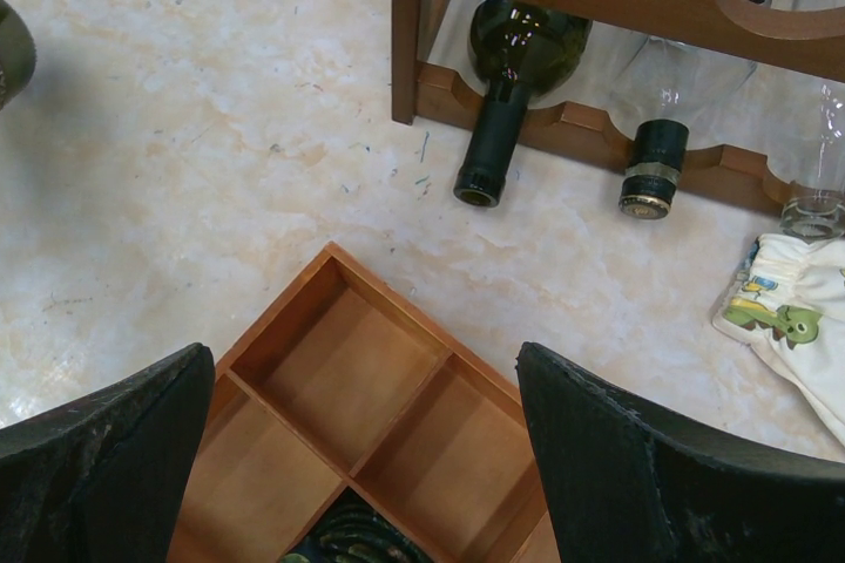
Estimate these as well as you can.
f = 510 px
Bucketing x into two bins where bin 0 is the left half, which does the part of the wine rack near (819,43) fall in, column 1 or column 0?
column 1
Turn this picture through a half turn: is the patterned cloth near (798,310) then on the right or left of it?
left
